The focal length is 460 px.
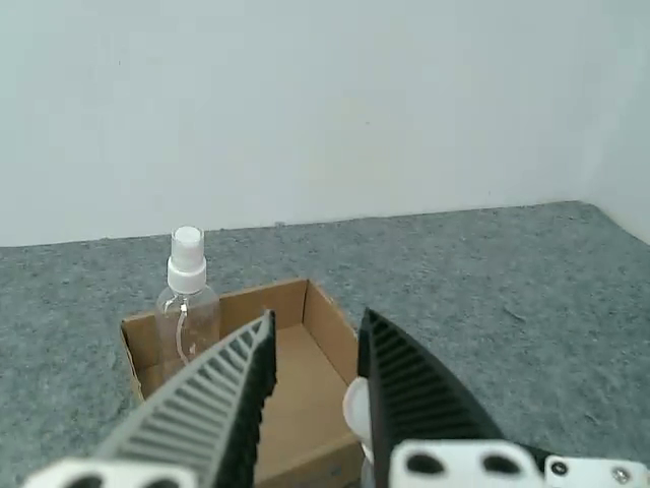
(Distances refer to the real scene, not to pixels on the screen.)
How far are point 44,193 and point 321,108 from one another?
0.301 metres

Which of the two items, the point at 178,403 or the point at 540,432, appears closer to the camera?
the point at 178,403

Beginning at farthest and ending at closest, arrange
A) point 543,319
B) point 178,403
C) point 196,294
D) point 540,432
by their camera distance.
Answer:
point 543,319 > point 540,432 > point 196,294 > point 178,403

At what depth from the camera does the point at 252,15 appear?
43.3 cm

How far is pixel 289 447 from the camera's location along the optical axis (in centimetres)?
32.3

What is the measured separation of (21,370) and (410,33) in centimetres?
49.0

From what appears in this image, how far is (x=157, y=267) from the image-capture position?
48.0cm

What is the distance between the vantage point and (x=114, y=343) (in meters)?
0.389

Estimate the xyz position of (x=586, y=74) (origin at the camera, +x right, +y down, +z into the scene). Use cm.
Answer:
(36.6, -24.1, 63.8)

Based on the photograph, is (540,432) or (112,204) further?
(112,204)

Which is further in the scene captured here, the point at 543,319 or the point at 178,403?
the point at 543,319

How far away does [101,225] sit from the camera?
502 mm

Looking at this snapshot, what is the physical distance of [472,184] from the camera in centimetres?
67.2

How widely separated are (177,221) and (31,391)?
0.240 metres

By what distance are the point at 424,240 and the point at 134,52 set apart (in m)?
0.387

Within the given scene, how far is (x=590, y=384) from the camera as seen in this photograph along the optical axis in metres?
0.421

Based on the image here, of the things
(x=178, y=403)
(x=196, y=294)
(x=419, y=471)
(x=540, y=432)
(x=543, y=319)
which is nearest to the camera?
(x=419, y=471)

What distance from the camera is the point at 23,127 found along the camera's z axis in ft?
1.379

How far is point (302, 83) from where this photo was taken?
49.0 cm

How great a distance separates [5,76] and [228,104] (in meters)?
0.193

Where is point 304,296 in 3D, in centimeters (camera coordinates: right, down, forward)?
(-1.7, 4.4, 41.4)

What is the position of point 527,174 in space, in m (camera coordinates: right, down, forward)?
(0.314, -0.113, 0.705)

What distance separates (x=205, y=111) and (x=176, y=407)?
1.391ft
